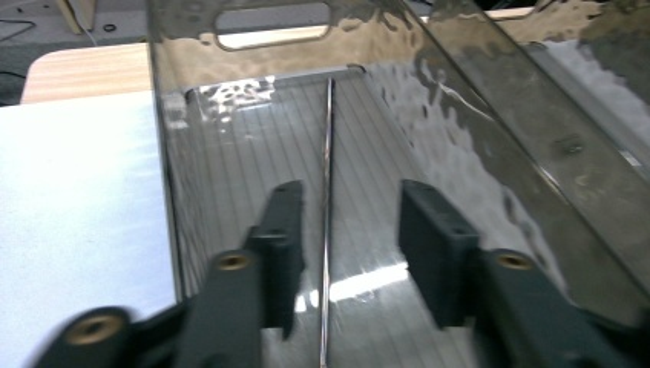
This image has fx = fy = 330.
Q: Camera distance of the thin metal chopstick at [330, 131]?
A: About 24.3 centimetres.
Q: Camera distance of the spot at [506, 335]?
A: About 5.7 centimetres.
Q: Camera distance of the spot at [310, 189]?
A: About 21.5 centimetres.
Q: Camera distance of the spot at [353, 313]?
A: About 17.5 centimetres.
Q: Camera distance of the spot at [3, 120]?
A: About 22.3 centimetres.
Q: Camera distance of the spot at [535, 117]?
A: About 19.3 centimetres.
